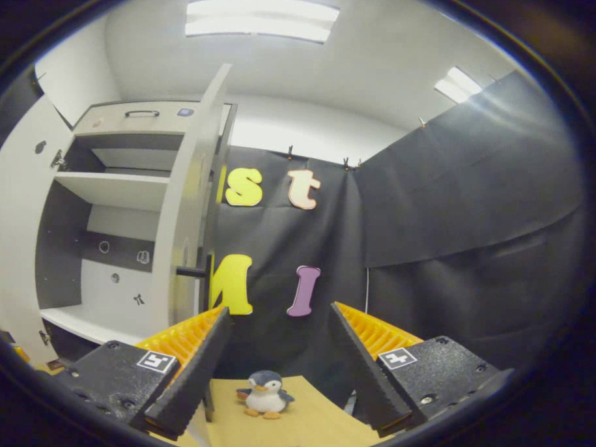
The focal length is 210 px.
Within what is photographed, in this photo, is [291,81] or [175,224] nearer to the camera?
[175,224]

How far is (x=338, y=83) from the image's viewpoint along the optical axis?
1413 millimetres

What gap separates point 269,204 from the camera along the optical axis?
37.82 inches

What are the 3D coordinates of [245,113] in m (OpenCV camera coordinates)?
(-0.373, -0.956, 1.343)

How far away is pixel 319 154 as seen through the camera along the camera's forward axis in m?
1.189

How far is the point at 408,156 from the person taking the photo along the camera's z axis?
2.714 ft

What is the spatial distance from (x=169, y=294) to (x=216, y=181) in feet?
1.068

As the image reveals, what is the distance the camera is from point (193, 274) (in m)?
0.160

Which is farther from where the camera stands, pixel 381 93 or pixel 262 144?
pixel 381 93

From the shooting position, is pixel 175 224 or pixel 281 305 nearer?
pixel 175 224

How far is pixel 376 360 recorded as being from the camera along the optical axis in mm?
71

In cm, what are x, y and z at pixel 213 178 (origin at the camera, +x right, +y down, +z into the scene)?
(-17.2, -10.6, 39.8)

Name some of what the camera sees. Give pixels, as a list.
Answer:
- toy penguin (265,394)

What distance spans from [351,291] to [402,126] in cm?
204.0

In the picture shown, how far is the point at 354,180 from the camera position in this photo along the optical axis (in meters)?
1.124

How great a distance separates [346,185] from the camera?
1106 mm

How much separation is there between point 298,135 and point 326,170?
1.517 feet

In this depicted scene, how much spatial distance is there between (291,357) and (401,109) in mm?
2446
